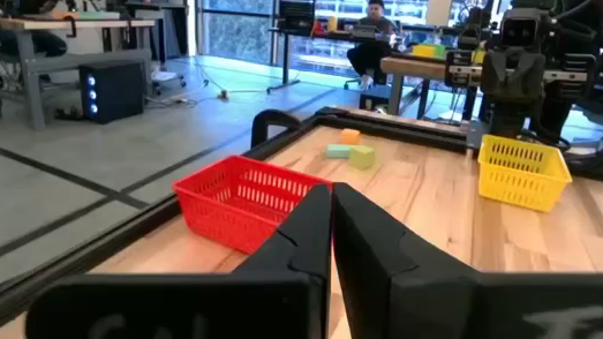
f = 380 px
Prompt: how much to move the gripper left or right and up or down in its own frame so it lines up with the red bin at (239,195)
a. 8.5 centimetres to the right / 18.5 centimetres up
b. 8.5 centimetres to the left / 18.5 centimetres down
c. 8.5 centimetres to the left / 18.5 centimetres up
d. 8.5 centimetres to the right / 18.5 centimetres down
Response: b.

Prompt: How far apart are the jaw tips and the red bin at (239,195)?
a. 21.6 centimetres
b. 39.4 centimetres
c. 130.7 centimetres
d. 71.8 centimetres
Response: b.

